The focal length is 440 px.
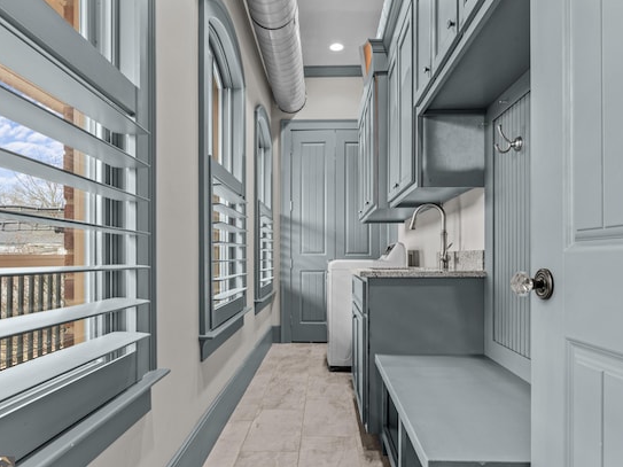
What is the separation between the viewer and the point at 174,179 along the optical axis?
1777 millimetres

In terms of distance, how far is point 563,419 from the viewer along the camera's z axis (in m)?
0.82

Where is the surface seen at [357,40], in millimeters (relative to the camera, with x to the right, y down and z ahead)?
(461, -1940, 4435)

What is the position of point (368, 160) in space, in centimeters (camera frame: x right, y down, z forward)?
(48, -61, 367)

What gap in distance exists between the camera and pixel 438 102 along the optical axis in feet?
6.51

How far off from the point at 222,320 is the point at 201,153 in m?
0.94

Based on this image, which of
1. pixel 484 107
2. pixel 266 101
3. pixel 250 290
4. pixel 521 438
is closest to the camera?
pixel 521 438

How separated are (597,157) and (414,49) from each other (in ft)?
5.34

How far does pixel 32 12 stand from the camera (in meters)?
0.89

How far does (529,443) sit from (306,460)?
124 centimetres

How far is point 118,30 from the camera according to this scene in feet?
4.56

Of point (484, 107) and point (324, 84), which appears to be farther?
point (324, 84)

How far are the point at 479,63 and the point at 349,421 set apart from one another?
2.02 metres

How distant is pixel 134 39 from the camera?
1.39 m

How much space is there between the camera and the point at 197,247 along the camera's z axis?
2.10 m

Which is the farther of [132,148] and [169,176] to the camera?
[169,176]

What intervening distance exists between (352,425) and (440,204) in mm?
1451

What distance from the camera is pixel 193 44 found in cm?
205

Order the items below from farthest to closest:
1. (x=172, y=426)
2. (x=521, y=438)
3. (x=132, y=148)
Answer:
(x=172, y=426) > (x=132, y=148) > (x=521, y=438)

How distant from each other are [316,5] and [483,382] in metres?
3.35

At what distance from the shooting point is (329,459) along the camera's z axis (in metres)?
2.10

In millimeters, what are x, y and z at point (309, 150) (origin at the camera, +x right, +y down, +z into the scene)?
(-28, -947, 5040)

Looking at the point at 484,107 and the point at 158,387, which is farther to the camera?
the point at 484,107
